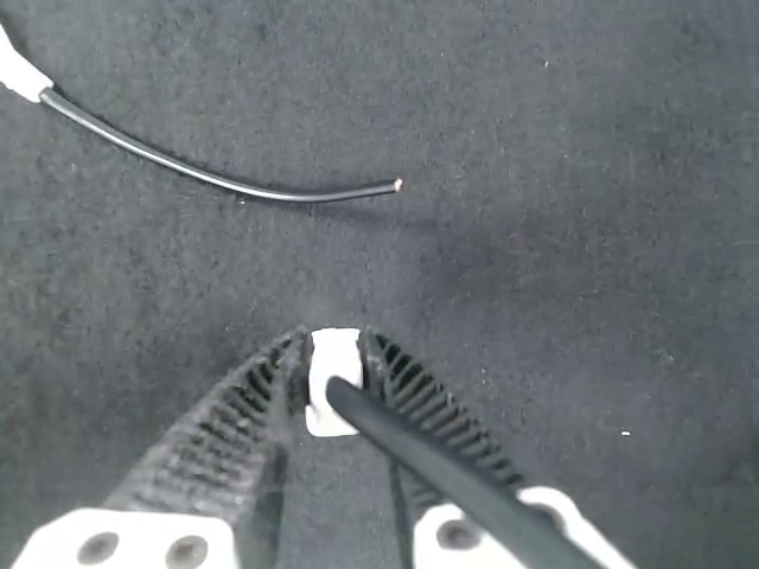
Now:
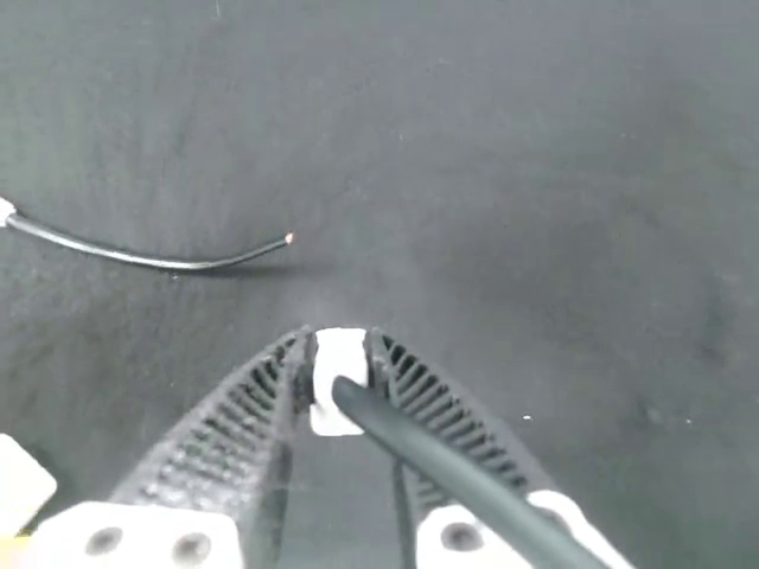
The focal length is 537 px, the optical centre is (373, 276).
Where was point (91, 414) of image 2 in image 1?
[132, 347]
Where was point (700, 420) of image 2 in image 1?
out of view
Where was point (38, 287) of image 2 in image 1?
[77, 187]
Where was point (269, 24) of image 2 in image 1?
out of view
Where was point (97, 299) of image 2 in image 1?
[148, 213]
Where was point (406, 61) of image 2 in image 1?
out of view
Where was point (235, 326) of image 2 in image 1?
[307, 272]
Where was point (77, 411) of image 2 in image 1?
[116, 342]
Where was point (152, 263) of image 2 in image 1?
[216, 180]
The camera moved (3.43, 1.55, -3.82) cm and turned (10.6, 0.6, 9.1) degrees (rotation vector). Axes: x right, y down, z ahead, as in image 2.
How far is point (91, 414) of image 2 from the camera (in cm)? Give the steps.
In image 1: (132, 347)
Lens distortion: small
Corrected for the turn = (132, 347) rotated by (-10.6, -0.6, -9.1) degrees = (136, 493)
Shift in y = 493 − 414 = 79 px
Pixels from centre = 493 − 276 = 217 px
Depth = (focal length × move down − pixels from centre × move ahead) / shift = (537 × 1.55 − 217 × (-3.82)) / 79 = (832.35 − (-828.94)) / 79 = 1661.29 / 79 = 21.0 cm
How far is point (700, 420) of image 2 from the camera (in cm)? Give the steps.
In image 1: out of view, so can't triangulate
Depth by eye ≈ 21.2 cm
